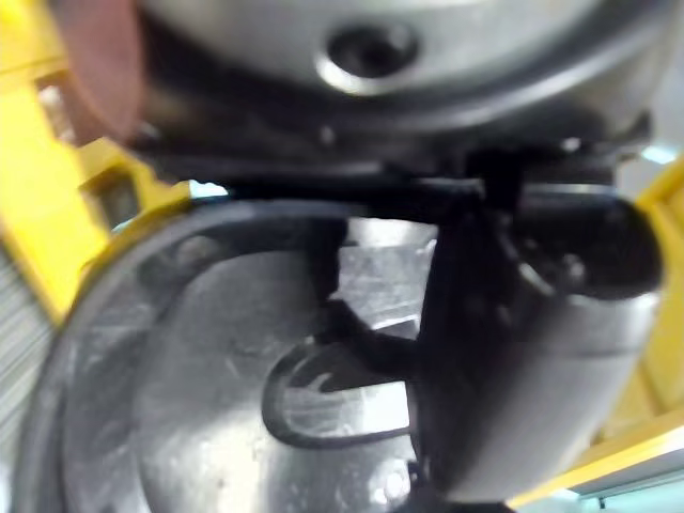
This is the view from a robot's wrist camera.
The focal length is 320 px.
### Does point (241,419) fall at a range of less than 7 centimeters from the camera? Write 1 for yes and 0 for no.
0

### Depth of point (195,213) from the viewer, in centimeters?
Point (195,213) sits about 6.5 centimeters away.

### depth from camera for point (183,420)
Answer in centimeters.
9.2 centimeters from the camera.

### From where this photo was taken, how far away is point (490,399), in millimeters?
Estimated at 50 millimeters.

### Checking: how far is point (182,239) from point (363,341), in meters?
Just about 0.056 meters.

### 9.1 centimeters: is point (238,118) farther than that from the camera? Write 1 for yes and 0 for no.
0

